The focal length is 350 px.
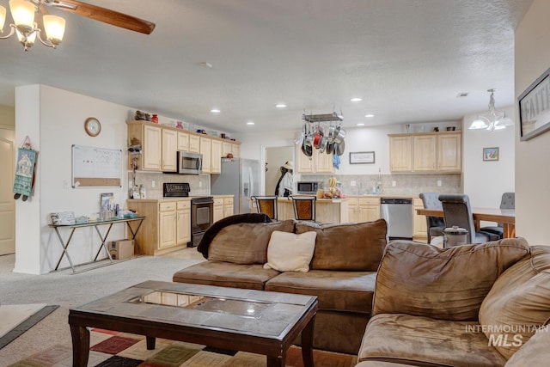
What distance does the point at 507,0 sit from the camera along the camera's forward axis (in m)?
2.52

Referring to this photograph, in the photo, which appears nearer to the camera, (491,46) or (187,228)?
(491,46)

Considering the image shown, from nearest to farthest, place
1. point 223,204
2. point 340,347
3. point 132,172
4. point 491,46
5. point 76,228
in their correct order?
point 340,347
point 491,46
point 76,228
point 132,172
point 223,204

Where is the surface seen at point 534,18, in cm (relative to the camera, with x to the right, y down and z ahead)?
(189, -120, 255)

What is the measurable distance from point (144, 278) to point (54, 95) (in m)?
2.79

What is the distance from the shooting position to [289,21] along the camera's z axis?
2.84 m

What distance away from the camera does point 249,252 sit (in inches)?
124

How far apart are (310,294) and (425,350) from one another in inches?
41.5

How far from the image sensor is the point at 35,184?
466 cm

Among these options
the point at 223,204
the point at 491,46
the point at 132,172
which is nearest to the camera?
the point at 491,46

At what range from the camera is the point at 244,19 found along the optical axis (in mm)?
2797

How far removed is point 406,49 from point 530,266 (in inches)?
98.1

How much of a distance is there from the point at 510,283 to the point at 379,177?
253 inches

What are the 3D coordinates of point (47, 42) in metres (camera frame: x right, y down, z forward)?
(-1.70, -1.05, 2.63)

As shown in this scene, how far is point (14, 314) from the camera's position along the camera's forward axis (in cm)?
315

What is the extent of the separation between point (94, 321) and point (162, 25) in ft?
7.48

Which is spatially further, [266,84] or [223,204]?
[223,204]

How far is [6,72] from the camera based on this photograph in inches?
163

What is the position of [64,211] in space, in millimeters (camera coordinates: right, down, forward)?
(-2943, 397, 4918)

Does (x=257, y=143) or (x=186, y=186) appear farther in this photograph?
(x=257, y=143)

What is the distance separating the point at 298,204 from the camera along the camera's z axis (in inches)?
212

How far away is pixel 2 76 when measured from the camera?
4.31 meters

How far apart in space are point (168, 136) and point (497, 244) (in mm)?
5612
